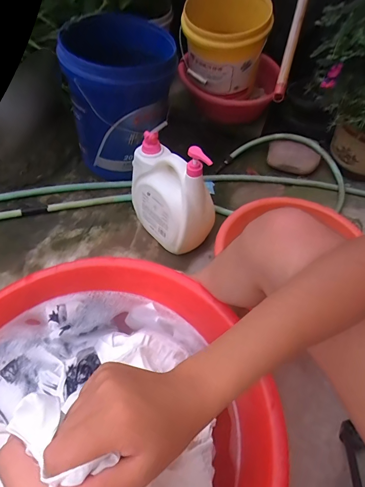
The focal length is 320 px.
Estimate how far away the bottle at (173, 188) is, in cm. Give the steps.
Edges: (164, 122), (173, 253)
True span ≈ 33.8 cm
Apparent span = √((173 - 164)² + (253 - 122)²) = 131 px
Depth = focal length · true span / apparent span = 320 · 33.8 / 131 = 82.6 cm
